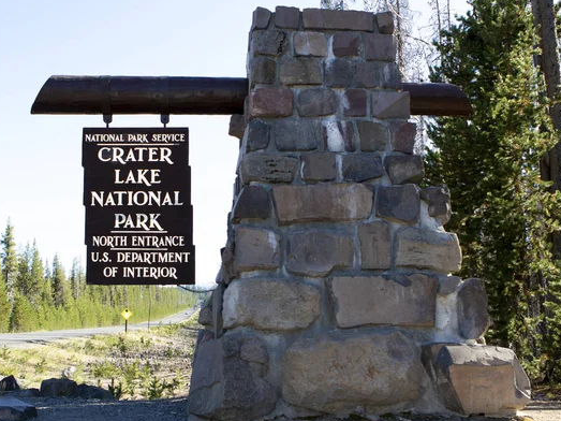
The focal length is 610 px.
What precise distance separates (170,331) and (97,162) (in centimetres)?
4157

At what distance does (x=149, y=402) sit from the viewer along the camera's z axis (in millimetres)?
5817

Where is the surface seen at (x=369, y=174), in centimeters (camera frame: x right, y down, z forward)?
(56, -22, 385)

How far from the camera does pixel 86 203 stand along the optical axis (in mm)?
4300

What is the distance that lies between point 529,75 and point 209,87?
7.71 metres

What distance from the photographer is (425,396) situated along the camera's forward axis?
361 cm

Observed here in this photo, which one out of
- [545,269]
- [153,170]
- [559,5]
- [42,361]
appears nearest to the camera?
[153,170]

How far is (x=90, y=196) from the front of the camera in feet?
14.1

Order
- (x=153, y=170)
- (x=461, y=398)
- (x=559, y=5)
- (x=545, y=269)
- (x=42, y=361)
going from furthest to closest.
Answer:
(x=42, y=361), (x=559, y=5), (x=545, y=269), (x=153, y=170), (x=461, y=398)

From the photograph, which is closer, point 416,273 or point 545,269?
point 416,273

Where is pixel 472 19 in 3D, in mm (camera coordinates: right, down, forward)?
(3487, -3459, 11188)

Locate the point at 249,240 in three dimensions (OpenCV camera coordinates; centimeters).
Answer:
(-18, 17, 362)

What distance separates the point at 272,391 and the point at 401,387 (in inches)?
29.0

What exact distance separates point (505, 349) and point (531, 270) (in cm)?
674

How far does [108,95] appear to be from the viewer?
432 cm

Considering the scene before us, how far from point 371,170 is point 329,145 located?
12.0 inches

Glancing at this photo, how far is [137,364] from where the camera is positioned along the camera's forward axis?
17.6m

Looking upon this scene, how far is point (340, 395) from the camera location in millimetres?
3480

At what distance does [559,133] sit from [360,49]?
790 cm

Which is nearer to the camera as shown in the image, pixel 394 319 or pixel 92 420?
pixel 394 319

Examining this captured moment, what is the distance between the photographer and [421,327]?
12.2 feet

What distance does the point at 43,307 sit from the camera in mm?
57098

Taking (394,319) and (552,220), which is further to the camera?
(552,220)
